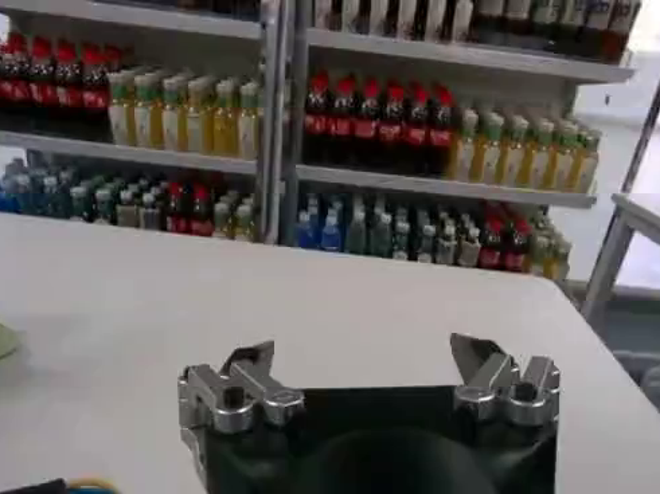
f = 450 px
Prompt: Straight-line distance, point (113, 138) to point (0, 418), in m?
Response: roughly 1.16 metres

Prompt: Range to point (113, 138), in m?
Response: roughly 1.32 metres

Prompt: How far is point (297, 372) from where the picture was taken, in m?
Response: roughly 0.38 metres

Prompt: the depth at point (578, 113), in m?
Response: roughly 1.61 metres

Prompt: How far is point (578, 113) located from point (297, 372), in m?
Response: roughly 1.66 metres

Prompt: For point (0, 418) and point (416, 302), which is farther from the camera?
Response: point (416, 302)

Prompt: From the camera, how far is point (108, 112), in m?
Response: roughly 1.30 metres

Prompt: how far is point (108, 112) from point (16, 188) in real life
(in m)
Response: roughly 0.38 metres

